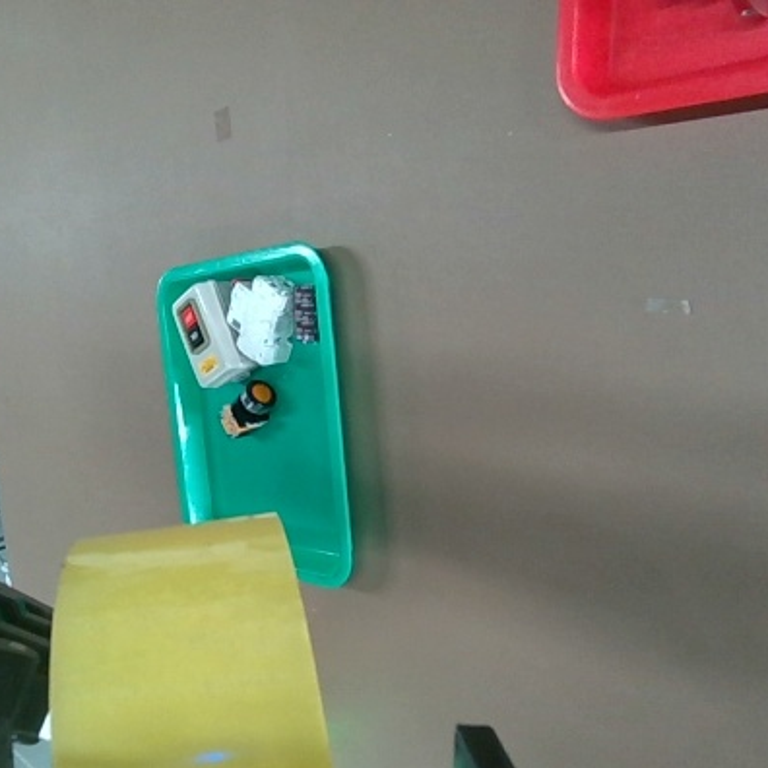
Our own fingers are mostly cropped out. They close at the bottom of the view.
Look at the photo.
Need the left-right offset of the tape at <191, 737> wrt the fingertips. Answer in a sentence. Seen from the wrist camera, the tape at <191, 737> is offset from the fingertips by 1.0 centimeters left.
